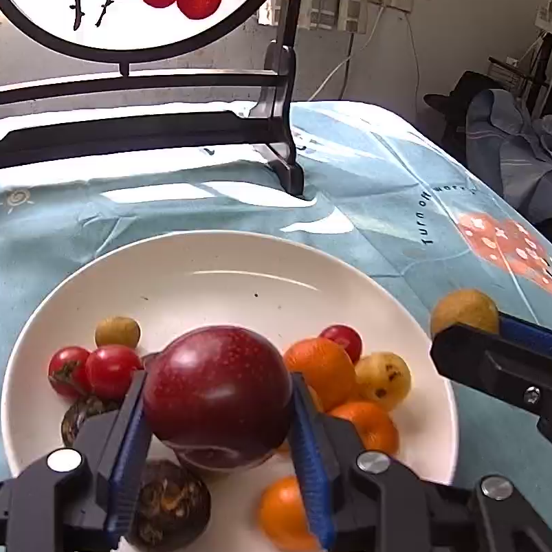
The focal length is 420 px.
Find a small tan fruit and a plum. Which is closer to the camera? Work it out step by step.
Small tan fruit: at (118, 331), depth ≈ 24.3 cm
Plum: at (218, 399), depth ≈ 9.0 cm
Compare the depths: 9.0 < 24.3
Closer: plum
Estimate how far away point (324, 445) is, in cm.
8.6
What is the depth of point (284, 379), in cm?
10.3
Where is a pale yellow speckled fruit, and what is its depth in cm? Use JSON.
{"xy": [384, 381], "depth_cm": 21.9}
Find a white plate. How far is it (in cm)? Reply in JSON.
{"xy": [190, 268], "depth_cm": 30.5}
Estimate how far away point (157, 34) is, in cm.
35.4
